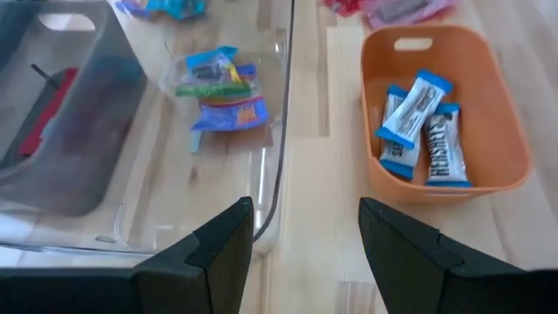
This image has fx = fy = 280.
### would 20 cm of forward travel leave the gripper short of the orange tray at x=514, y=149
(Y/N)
N

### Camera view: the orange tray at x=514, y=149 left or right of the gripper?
I'd say right.

